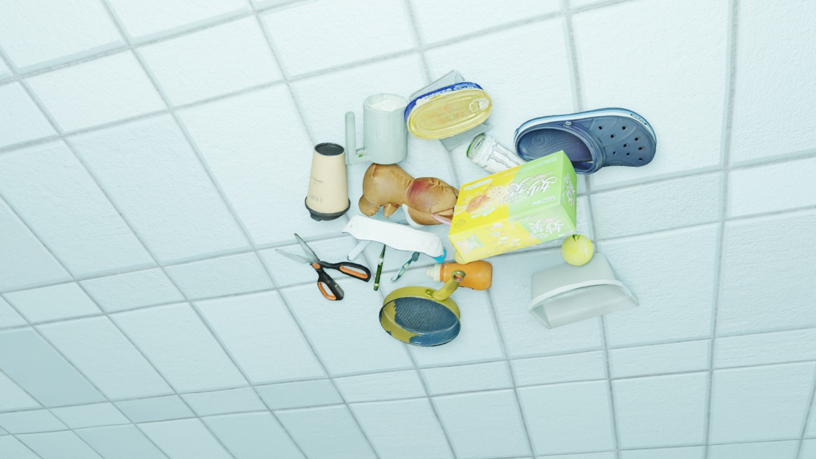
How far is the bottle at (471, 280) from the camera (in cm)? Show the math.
Edge pixels: (425, 273), (492, 273)
True size across the view ≈ 15.0 cm
Size in the image = 492 − 425 = 67 px
Focal length ≈ 580 px
Distance from the camera = focal length × true size / size in the image = 580 × 15.0 / 67 = 129.9 cm
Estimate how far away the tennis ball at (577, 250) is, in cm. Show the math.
Edge pixels: (560, 250), (594, 250)
True size across the view ≈ 6.9 cm
Size in the image = 594 − 560 = 34 px
Distance from the camera = focal length × true size / size in the image = 580 × 6.9 / 34 = 117.7 cm
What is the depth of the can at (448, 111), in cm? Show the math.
Edge pixels: (406, 126), (490, 97)
True size across the view ≈ 15.1 cm
Size in the image = √((490 − 406)² + (126 − 97)²) = 89 px
Distance from the camera = focal length × true size / size in the image = 580 × 15.1 / 89 = 98.4 cm
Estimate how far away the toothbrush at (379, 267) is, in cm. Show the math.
Edge pixels: (384, 244), (375, 290)
True size across the view ≈ 10.7 cm
Size in the image = √((384 − 375)² + (290 − 244)²) = 47 px
Distance from the camera = focal length × true size / size in the image = 580 × 10.7 / 47 = 132.0 cm
